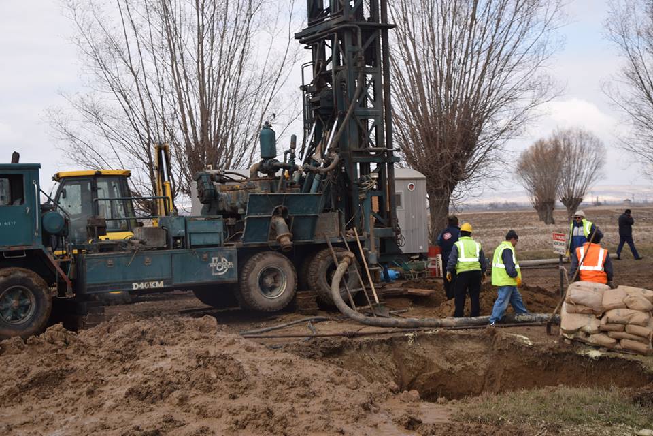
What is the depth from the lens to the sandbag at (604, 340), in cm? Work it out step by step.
Opposite edges: (589, 337), (617, 344)
Physical size across the view ≈ 37.5 cm
Apparent size = √((617 - 589)² + (344 - 337)²) = 29 px
Focal length ≈ 760 px
Depth = focal length × physical size / apparent size = 760 × 37.5 / 29 = 982.8 cm
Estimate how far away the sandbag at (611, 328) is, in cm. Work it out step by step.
Opposite edges: (599, 327), (624, 328)
Physical size across the view ≈ 31.5 cm
Apparent size = √((624 - 599)² + (328 - 327)²) = 25 px
Depth = focal length × physical size / apparent size = 760 × 31.5 / 25 = 957.6 cm
